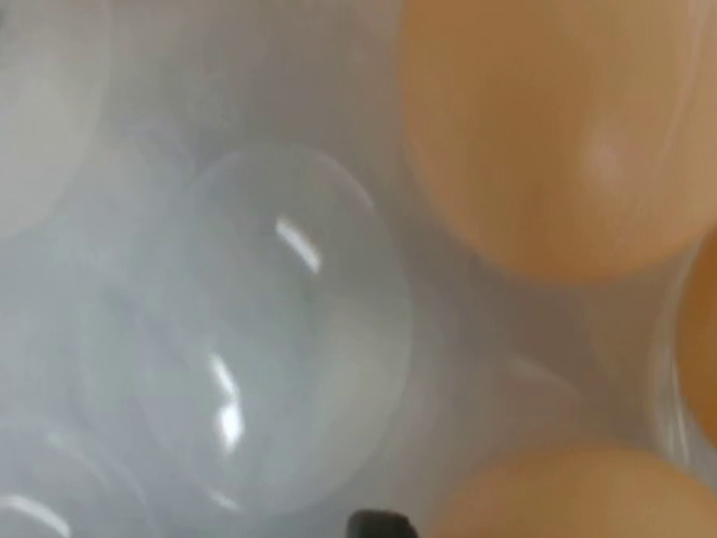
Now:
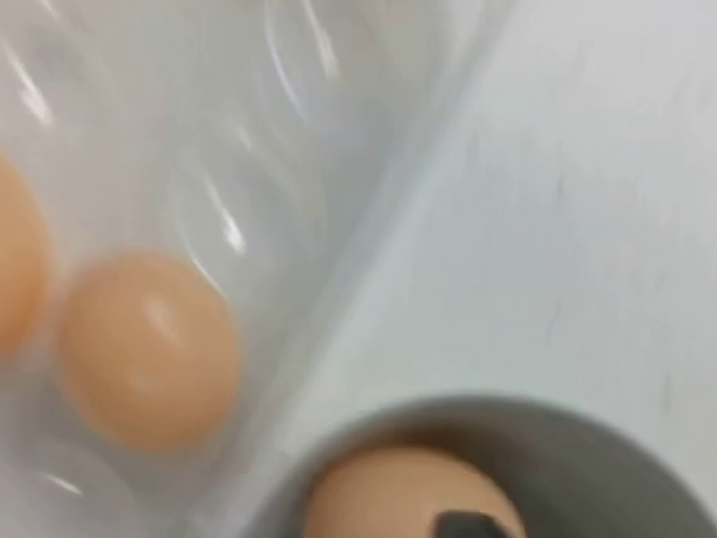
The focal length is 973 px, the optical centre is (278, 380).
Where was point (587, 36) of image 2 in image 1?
out of view
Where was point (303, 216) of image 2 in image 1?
out of view
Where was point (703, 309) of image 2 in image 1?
out of view
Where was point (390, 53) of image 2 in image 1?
out of view
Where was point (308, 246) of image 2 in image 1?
out of view
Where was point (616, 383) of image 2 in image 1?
out of view
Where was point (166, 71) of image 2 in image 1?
out of view
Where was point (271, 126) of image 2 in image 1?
out of view
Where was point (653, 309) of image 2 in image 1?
out of view
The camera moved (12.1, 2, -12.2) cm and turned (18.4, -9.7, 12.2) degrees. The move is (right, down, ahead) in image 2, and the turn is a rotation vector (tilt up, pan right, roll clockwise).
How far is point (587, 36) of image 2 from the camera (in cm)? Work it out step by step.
Same point in image 1: out of view, so can't triangulate
Estimated depth ≈ 26.0 cm
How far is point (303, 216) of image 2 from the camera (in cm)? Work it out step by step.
Same point in image 1: out of view, so can't triangulate
Estimated depth ≈ 26.0 cm
